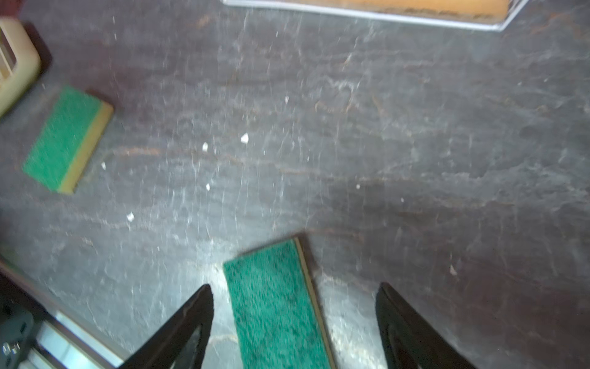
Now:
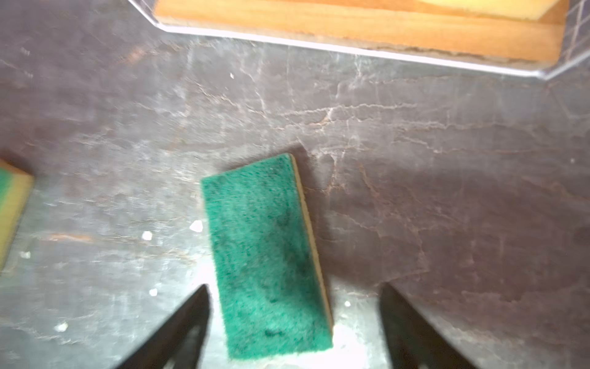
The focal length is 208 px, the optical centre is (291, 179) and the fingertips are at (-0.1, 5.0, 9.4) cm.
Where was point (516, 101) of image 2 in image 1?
[481, 47]
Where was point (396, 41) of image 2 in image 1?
[398, 4]
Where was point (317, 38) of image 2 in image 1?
[342, 5]
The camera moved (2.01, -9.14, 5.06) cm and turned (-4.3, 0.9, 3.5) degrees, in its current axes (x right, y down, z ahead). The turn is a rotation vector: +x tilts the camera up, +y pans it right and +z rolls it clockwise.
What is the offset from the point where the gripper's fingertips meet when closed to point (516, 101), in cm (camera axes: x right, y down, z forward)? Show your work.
Same point in image 1: (481, 47)
Lens distortion: small, but non-square pixels can throw off triangulation
Depth by eye ~ 13.2 cm
Right of the camera ~ 14.4 cm
Down from the camera ~ -4.6 cm
Offset = (right, down, depth) - fingertips = (14.4, -4.6, 13.2) - (-0.1, 5.0, 9.4) = (14.5, -9.6, 3.8) cm
Between the fingers? no
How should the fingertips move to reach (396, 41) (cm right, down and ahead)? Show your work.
Same point in image 1: (398, 4)
Lens distortion: small, but non-square pixels can throw off triangulation
Depth by eye ~ 13.7 cm
Right of the camera ~ 6.9 cm
Down from the camera ~ -8.5 cm
Offset = (right, down, depth) - fingertips = (6.9, -8.5, 13.7) - (-0.1, 5.0, 9.4) = (7.0, -13.5, 4.3) cm
Between the fingers? no
